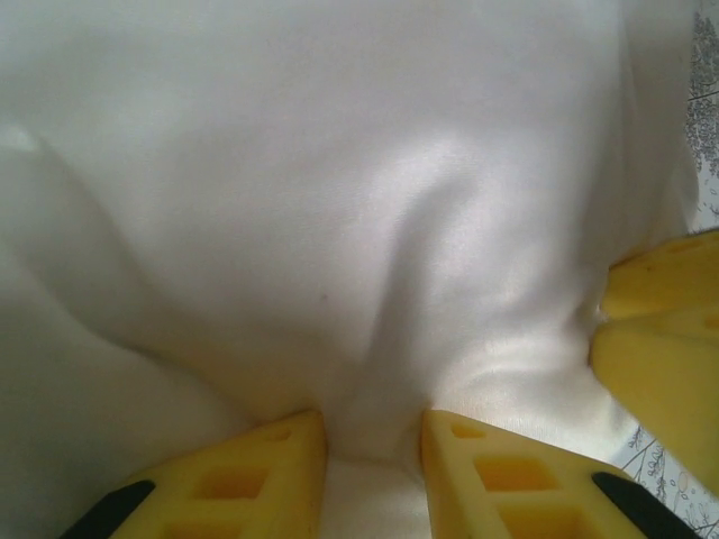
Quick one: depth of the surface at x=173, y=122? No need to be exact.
Approximately 0.07 m.
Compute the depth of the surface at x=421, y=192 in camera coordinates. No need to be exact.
Approximately 0.10 m.
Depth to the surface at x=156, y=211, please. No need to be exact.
Approximately 0.07 m.
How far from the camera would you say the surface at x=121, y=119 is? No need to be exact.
Approximately 0.07 m.
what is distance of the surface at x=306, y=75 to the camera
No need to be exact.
Approximately 0.09 m.
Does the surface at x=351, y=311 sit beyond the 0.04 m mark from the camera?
Yes.
